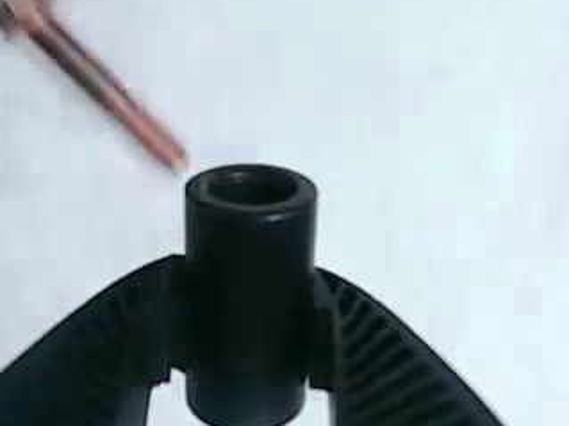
The spot at (238, 268) — depth, in m?
About 0.122 meters.
What's the z-distance of the sleeve seen at (250, 262) from the camera, in m?
About 0.121 meters.
Is the spot at (41, 368) more distant from the camera than 0.05 meters? Return a boolean.
True
Which is the far one, the spot at (352, 11) or the spot at (247, 417)?
The spot at (352, 11).
Depth-wise, which is further back, the spot at (252, 127) or the spot at (204, 294)?
The spot at (252, 127).
Checking: how far is the spot at (346, 45) from the sleeve seen at (250, 262), in m?
About 0.140 meters.
I'd like the distance from the camera to the spot at (346, 45). I need it in m.
About 0.246 meters.
